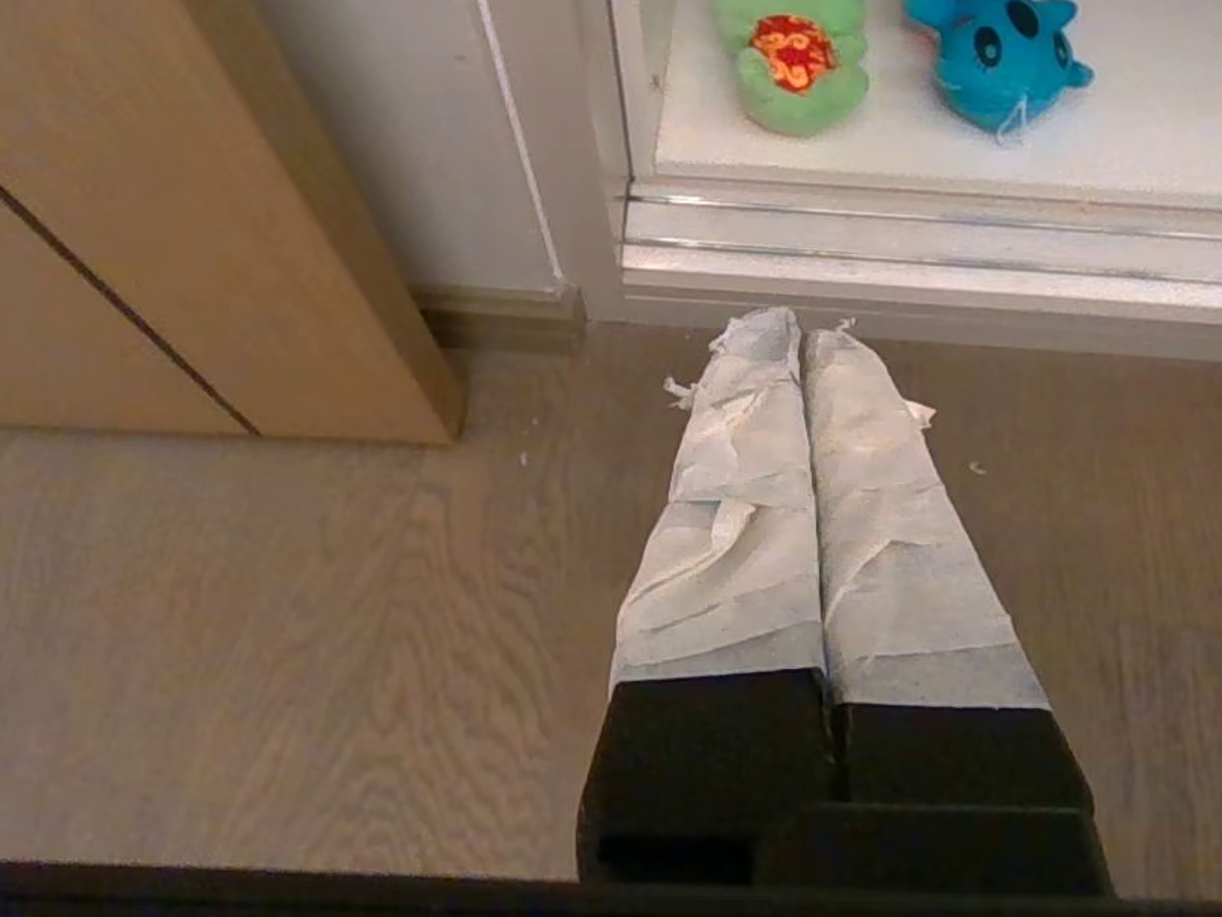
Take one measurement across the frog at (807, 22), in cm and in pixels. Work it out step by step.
Actual span: about 11.8 cm
Endpoints: (726, 47), (864, 5)
Span in pixels = sqrt((864 - 726)^2 + (47 - 5)^2) = 144 px
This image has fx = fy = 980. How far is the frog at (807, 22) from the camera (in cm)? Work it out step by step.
Depth = focal length * actual span / span in pixels = 980 * 11.8 / 144 = 80.3 cm
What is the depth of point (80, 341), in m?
0.615
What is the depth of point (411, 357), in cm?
63.5
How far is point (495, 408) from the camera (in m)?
0.783
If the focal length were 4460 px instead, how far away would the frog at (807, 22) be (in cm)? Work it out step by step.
Depth = focal length * actual span / span in pixels = 4460 * 11.8 / 144 = 365.5 cm
